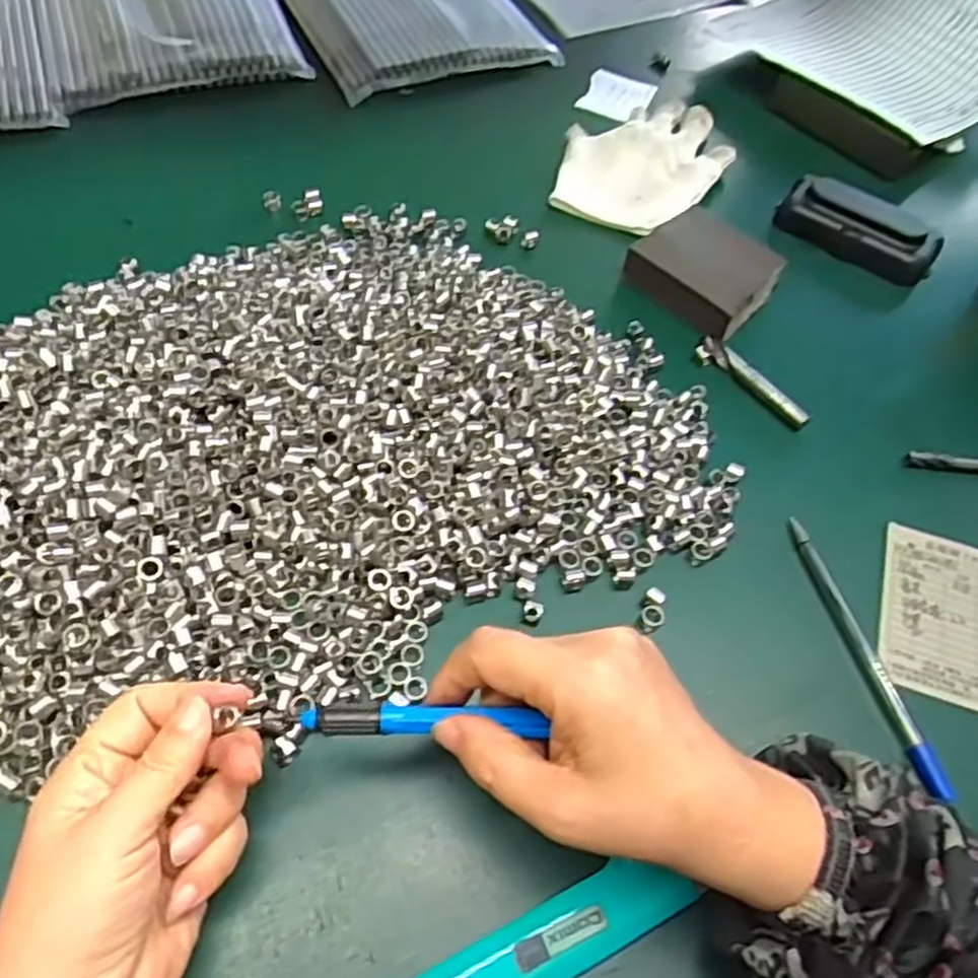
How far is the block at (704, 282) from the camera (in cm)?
47.2
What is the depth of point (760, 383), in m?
0.433
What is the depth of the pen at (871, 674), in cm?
35.3
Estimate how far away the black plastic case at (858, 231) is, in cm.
51.2
